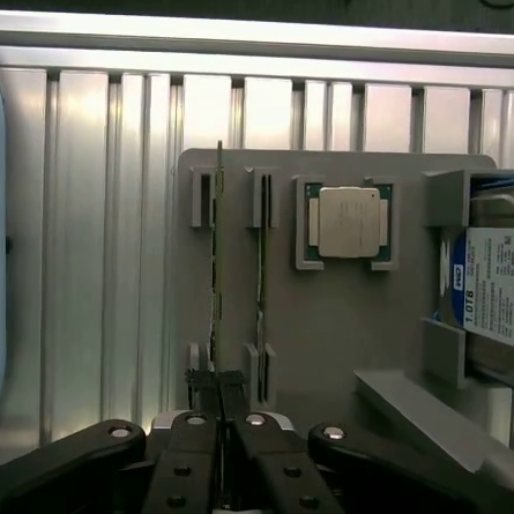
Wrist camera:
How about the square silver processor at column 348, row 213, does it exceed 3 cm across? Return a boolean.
true
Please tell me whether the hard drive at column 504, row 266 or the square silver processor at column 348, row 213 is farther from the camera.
the square silver processor
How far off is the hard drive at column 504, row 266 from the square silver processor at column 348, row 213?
9 cm
